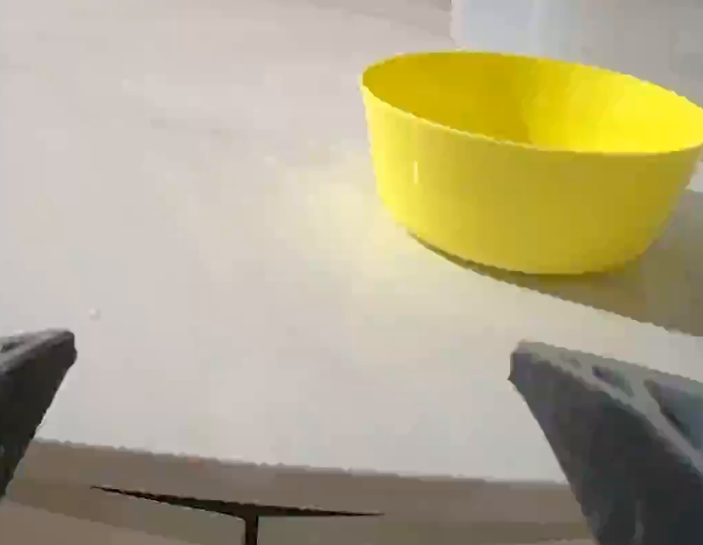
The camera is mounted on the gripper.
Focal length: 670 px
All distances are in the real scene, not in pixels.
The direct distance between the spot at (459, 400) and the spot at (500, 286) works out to 5.6 cm.
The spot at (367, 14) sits 62.3 cm from the camera.
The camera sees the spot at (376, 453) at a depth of 14.4 cm.
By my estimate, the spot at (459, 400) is 16.1 cm from the camera.
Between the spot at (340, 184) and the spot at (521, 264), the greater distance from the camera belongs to the spot at (340, 184).
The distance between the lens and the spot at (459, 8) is 48.2 cm.
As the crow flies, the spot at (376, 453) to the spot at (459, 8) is 41.8 cm.
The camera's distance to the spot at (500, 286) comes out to 20.7 cm.
